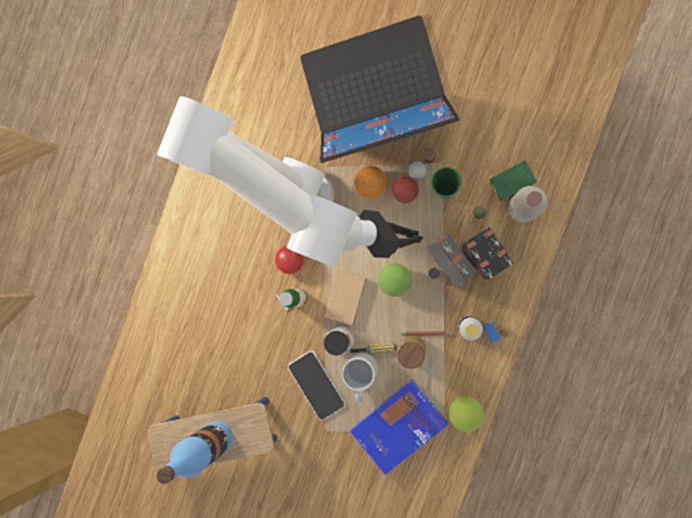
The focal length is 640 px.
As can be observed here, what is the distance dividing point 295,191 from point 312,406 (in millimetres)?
632

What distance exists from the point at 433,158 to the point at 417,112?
0.368 feet

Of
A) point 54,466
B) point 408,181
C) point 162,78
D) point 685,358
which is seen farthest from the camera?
point 162,78

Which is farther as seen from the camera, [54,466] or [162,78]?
[162,78]

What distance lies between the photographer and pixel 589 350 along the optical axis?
2094mm

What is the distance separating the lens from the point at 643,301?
2.08 meters

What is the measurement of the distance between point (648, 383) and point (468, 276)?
99.6 centimetres

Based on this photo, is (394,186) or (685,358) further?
(685,358)

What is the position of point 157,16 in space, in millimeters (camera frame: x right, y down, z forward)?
(-694, -891, 2345)

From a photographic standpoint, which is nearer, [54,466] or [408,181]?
[408,181]

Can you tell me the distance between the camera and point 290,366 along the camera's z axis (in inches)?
61.98

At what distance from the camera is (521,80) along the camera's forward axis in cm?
153.0

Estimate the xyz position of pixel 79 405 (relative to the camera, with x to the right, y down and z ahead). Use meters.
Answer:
(-0.983, 0.541, 2.336)

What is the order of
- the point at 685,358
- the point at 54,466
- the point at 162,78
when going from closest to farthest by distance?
the point at 54,466
the point at 685,358
the point at 162,78

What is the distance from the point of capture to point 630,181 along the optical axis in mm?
2094

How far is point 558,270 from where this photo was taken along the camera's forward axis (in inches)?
83.30

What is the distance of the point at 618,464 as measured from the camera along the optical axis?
206.9 centimetres

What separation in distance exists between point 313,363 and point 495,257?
1.684 feet

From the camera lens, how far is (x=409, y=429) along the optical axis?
4.949 feet

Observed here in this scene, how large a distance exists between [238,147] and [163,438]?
77.1cm

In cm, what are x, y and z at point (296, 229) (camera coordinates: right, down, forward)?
(-9.1, -5.3, 116.8)

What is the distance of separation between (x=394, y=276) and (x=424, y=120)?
1.179 ft

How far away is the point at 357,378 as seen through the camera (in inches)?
61.19
